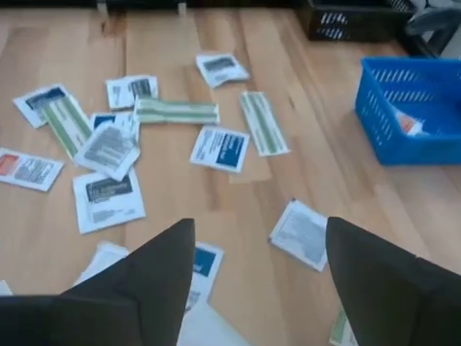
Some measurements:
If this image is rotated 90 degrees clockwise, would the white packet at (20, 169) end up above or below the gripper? above
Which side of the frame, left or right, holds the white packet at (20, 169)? left
